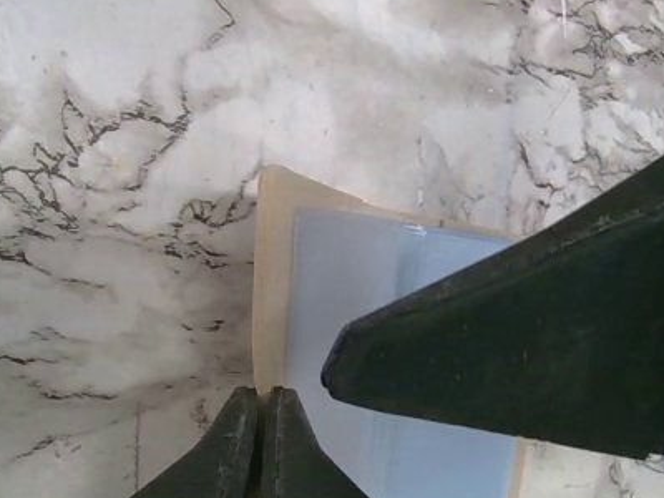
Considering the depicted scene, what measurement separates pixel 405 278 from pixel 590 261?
2.79 inches

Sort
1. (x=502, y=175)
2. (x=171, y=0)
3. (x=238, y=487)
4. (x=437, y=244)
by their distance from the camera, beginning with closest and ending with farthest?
(x=238, y=487) → (x=171, y=0) → (x=437, y=244) → (x=502, y=175)

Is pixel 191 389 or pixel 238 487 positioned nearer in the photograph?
pixel 238 487

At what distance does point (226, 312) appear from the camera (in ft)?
0.61

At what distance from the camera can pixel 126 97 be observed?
0.17 metres

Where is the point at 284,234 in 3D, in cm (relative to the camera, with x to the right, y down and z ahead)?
(-1.0, -0.3, 15.4)

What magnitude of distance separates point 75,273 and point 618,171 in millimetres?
224

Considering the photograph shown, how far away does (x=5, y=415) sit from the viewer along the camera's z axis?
0.15m

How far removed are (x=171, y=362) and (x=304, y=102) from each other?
0.255 ft

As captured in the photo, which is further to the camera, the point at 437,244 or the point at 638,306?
the point at 437,244

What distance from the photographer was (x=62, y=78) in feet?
0.51

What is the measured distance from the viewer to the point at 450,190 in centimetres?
23.5

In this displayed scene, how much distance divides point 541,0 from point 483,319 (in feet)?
0.58

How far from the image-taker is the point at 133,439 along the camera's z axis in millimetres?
169

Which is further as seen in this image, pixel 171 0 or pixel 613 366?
pixel 171 0

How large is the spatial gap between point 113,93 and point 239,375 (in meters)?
0.08

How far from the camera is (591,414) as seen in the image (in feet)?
0.43

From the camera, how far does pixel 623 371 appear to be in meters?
0.13

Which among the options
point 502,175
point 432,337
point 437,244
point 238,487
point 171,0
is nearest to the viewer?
point 238,487

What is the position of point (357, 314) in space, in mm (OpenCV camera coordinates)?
(6, 16, 171)

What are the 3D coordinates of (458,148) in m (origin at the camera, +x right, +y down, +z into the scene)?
(0.040, -0.032, 0.236)

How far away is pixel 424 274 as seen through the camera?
0.618ft

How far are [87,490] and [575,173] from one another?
0.679 feet
